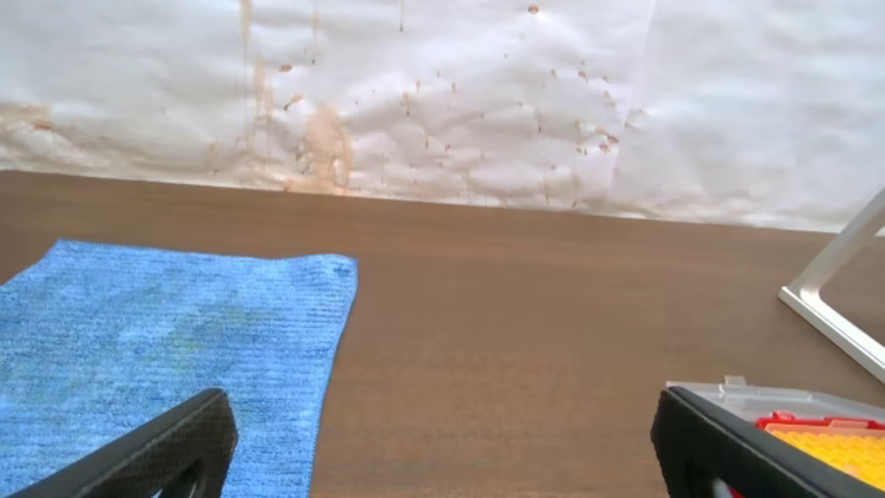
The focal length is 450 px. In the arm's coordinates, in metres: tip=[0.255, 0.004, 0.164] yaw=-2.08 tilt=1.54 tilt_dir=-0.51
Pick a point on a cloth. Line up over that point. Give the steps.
Cloth: at (140, 325)
Going straight down, the gripper lands: below the picture
Error right in the picture ≈ -0.224 m
Error up in the picture ≈ 0.193 m
Picture right, in the arm's axes = (cos(yaw), sin(yaw)) = (cos(-2.08), sin(-2.08)) = (-0.487, -0.873)
Picture up, in the arm's axes = (-sin(yaw), cos(yaw)) = (0.873, -0.487)
Move = error right · picture right + error up · picture up = -0.224 · (-0.487, -0.873) + 0.193 · (0.873, -0.487) = (0.278, 0.102) m
Goal = tip + move = (0.255, 0.004) + (0.278, 0.102) = (0.533, 0.106) m
Length of the move = √(0.278² + 0.102²) = 0.296 m
Lined up before moving (within 0.02 m)? 0.296 ≥ 0.02, so no
